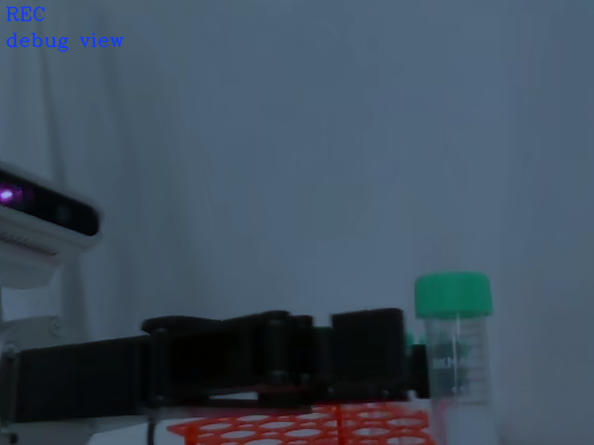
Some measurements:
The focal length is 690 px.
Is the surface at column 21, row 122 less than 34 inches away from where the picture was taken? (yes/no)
No

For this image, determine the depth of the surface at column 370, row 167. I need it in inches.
Roughly 29.2 inches

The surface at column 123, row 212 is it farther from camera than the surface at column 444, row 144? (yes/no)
Yes

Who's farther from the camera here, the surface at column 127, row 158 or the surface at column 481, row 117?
The surface at column 127, row 158

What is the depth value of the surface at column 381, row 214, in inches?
Roughly 28.9 inches

